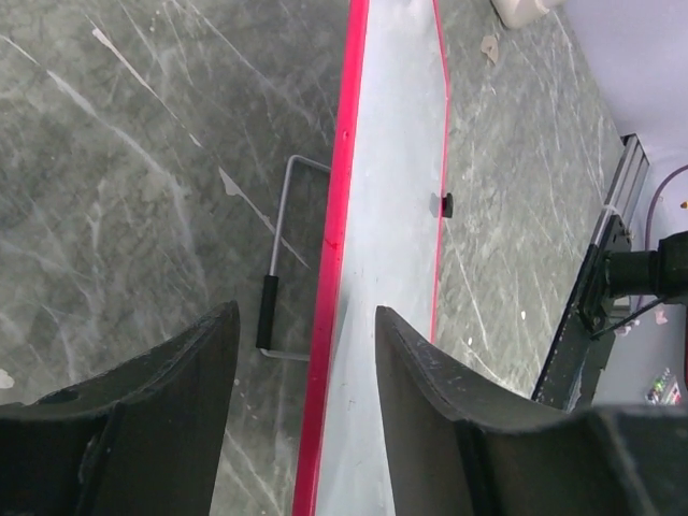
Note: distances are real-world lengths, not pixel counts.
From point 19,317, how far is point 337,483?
0.639 ft

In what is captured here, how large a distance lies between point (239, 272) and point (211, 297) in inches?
1.06

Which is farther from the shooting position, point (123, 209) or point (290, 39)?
point (290, 39)

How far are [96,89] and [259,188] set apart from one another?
0.398 ft

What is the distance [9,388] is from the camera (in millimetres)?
234

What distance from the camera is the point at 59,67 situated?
26.1 centimetres

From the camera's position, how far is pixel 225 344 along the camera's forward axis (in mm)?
128

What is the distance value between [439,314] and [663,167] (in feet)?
2.132

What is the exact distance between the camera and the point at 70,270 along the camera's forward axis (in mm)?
257

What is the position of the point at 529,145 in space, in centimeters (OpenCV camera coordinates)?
(23.2, -14.1, 59.1)

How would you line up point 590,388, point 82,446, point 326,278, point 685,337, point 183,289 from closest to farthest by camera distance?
point 82,446 → point 326,278 → point 183,289 → point 590,388 → point 685,337

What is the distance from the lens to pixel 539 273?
1.913 ft

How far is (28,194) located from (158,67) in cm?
11.6

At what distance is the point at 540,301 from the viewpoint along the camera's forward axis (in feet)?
1.897

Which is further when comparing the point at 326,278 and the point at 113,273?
the point at 113,273

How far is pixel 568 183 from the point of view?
65.1 cm

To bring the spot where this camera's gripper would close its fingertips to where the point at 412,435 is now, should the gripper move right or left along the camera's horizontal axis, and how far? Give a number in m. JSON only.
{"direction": "right", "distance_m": 0.025}

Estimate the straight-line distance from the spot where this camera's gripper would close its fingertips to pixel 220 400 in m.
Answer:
0.038

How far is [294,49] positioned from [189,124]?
0.380 feet

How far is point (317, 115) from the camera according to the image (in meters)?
0.379

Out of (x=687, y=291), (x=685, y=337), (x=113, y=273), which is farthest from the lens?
(x=685, y=337)

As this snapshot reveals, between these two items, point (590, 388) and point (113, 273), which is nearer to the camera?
point (113, 273)

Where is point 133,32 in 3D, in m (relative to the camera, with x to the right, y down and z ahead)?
(-0.134, -0.144, 0.289)

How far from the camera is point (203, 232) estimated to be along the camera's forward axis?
310 millimetres

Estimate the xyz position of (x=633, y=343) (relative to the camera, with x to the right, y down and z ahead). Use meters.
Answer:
(0.453, 0.134, 0.739)

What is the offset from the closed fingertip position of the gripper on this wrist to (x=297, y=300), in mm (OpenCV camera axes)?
(-24, 14, 204)

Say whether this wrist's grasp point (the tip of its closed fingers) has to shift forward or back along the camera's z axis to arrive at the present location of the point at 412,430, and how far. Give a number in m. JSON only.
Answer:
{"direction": "back", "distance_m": 0.061}
